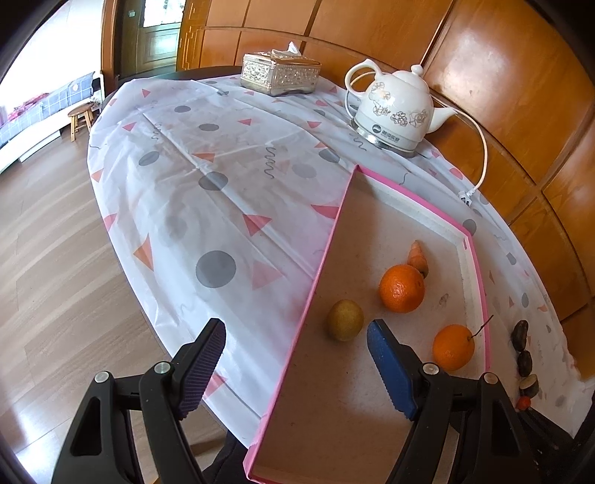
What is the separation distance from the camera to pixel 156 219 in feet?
0.588

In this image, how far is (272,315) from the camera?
156 millimetres

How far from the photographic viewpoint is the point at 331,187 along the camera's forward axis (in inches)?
10.25

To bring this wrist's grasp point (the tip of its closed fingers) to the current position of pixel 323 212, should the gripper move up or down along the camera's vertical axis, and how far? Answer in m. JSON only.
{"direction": "up", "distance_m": 0.083}

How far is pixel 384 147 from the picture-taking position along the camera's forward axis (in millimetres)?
382

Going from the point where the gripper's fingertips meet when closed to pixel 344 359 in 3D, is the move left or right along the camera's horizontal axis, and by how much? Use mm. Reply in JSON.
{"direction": "right", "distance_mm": 35}

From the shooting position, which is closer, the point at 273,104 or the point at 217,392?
the point at 217,392

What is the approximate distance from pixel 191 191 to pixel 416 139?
414 mm

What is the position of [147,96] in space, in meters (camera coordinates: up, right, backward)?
(0.343, -0.313, -0.313)

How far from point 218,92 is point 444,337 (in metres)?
0.561

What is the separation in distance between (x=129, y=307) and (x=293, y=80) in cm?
79.6

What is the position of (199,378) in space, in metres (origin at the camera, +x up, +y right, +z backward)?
(-0.046, -0.037, -0.074)

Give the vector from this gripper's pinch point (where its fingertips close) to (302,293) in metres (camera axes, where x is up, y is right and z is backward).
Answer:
(0.009, 0.006, -0.040)

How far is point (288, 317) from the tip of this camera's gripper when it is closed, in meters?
0.029

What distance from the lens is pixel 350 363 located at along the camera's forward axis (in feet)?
0.481

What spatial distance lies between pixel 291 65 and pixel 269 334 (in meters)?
0.533

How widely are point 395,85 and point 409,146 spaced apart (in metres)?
0.130

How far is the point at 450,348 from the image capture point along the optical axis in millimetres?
144

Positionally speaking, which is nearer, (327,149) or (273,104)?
(327,149)

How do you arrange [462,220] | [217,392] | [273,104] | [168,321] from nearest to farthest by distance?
[217,392], [168,321], [462,220], [273,104]

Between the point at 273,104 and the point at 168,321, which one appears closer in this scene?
the point at 168,321

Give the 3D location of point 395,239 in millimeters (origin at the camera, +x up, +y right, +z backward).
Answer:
(21, 109, -232)

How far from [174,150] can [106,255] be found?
27.53 inches

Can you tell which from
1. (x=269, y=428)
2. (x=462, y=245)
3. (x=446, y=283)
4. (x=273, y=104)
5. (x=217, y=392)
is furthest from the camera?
(x=273, y=104)

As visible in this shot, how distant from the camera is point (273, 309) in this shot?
0.158m

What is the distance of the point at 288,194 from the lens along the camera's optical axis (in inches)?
9.11

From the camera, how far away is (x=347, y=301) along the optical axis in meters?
0.150
